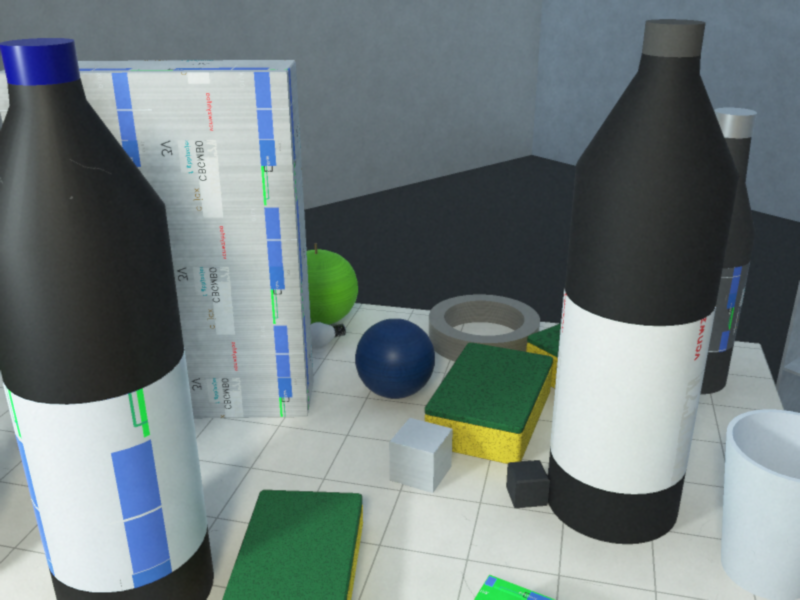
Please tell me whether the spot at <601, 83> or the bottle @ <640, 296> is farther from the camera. The spot at <601, 83>
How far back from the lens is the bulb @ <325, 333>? 73.4 cm
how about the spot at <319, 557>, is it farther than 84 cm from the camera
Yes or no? No
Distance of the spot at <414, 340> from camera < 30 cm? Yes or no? No
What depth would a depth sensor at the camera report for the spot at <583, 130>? 420.8 cm
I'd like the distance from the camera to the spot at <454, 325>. 78.4 cm
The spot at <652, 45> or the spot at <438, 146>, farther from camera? The spot at <438, 146>
